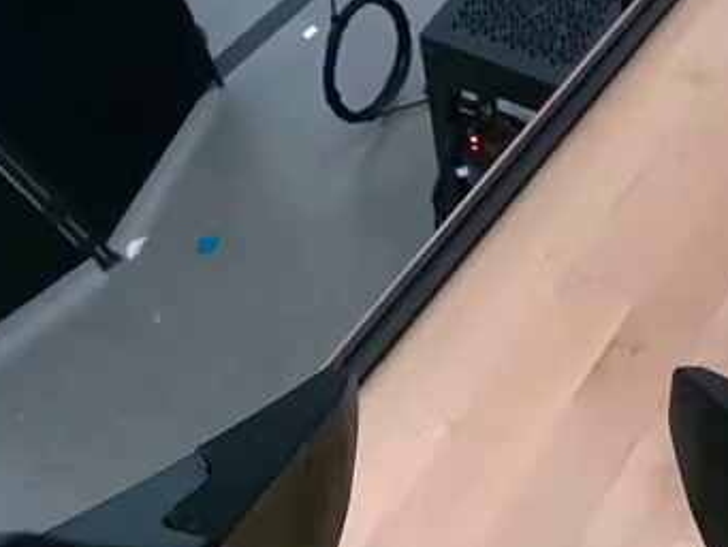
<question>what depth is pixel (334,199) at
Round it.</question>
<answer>about 156cm</answer>
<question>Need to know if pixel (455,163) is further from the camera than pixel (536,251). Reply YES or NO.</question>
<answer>YES</answer>
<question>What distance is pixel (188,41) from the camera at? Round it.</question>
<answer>about 164cm</answer>
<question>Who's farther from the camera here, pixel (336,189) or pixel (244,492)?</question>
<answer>pixel (336,189)</answer>
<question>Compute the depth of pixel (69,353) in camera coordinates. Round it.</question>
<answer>about 149cm</answer>
